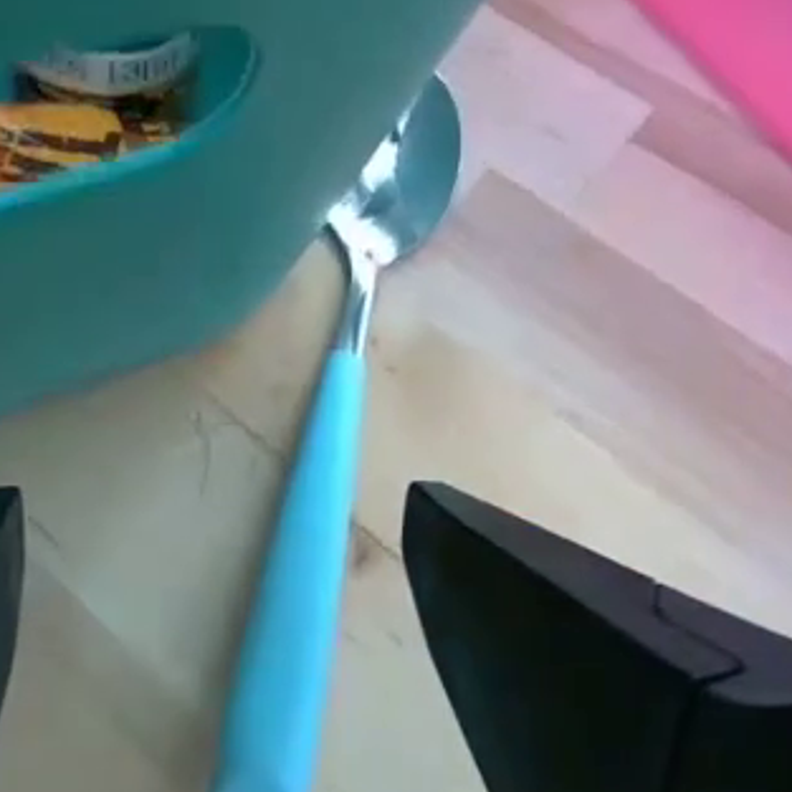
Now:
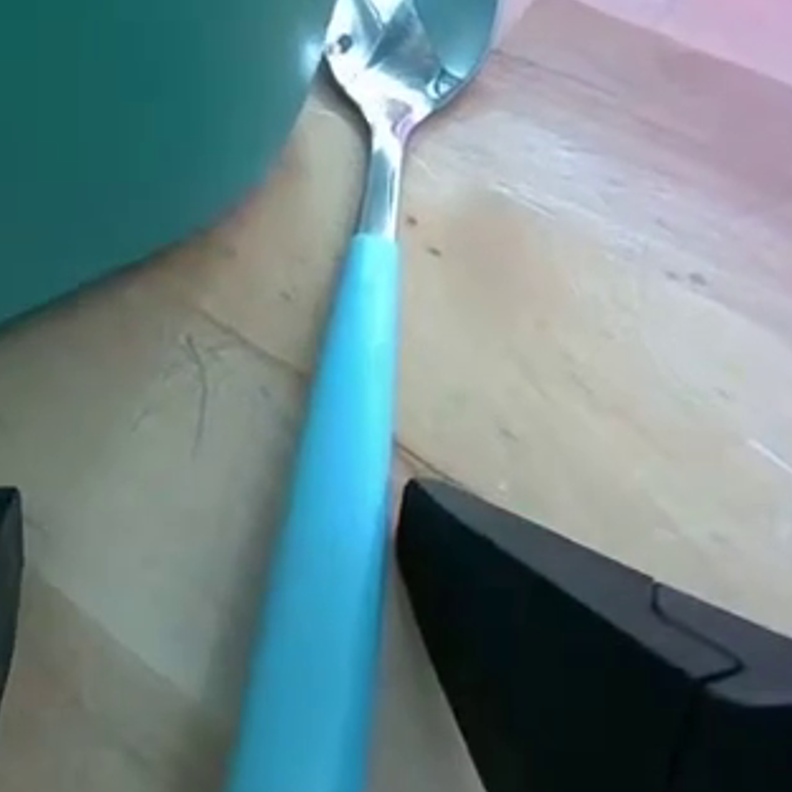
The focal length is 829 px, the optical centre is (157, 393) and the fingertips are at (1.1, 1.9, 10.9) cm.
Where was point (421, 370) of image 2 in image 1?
[373, 457]
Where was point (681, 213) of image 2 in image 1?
[568, 363]
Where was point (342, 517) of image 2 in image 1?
[316, 553]
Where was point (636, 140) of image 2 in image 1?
[543, 301]
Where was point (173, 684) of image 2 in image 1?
[172, 687]
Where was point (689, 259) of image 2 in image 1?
[569, 399]
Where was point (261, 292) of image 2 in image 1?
[258, 386]
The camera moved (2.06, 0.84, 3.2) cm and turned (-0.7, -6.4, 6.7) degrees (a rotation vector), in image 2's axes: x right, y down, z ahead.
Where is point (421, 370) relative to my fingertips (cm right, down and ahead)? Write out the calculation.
Match in image 1: (373, 457)
Lens distortion: small
Without the rotation = (373, 457) rotated by (0.7, 6.4, -6.7) degrees = (481, 417)
Disparity in x = 481 − 421 = 60 px
Pixels from centre = 481 − 157 = 324 px
Depth = (focal length × move right − pixels from centre × move ahead) / disparity = (829 × 2.06 − 324 × 3.2) / 60 = (1707.74 − 1036.8) / 60 = 670.94 / 60 = 11.2 cm
Right of the camera = (x − centre x) × depth / focal length = (421 − 157) × 11.2 / 829 = 3.6 cm
Down from the camera = (y − centre y) × depth / focal length = (370 − 393) × 11.2 / 829 = -0.3 cm
From the fingertips = (right, down, depth) − fingertips = (3.6, -0.3, 11.2) − (1.1, 1.9, 10.9) = (2.5, -2.2, 0.3) cm
Between the fingers? no
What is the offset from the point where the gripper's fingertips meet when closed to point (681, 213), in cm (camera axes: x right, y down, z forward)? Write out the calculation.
Match in image 1: (568, 363)
Lens distortion: small
Without the rotation = (568, 363) rotated by (0.7, 6.4, -6.7) degrees = (683, 294)
Disparity in y = 294 − 213 = 81 px
Pixels from centre = 294 − 393 = -99 px
Depth = (focal length × move down − pixels from centre × move ahead) / disparity = (829 × 0.84 − (-99) × 3.2) / 81 = (696.36 − (-316.8)) / 81 = 1013.16 / 81 = 12.5 cm
Right of the camera = (x − centre x) × depth / focal length = (681 − 157) × 12.5 / 829 = 7.9 cm
Down from the camera = (y − centre y) × depth / focal length = (213 − 393) × 12.5 / 829 = -2.7 cm
From the fingertips = (right, down, depth) − fingertips = (7.9, -2.7, 12.5) − (1.1, 1.9, 10.9) = (6.8, -4.6, 1.6) cm
Between the fingers? no
